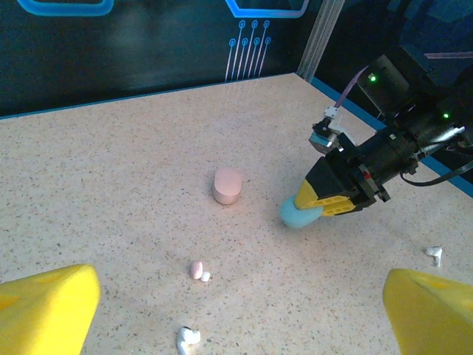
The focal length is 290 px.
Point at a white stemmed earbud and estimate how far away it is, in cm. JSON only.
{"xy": [188, 336], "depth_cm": 27.7}
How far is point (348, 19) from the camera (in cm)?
72.2
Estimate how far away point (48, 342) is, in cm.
6.9
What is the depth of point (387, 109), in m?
0.340
